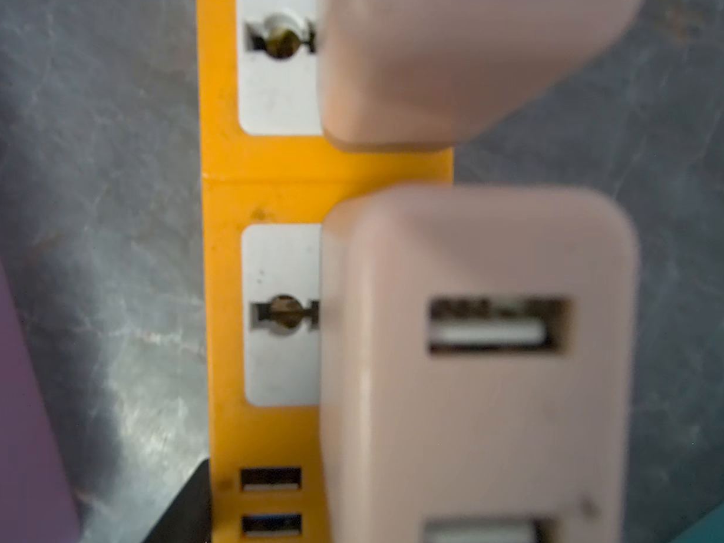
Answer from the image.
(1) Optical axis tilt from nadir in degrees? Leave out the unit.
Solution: 9
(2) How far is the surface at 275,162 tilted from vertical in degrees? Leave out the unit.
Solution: 88
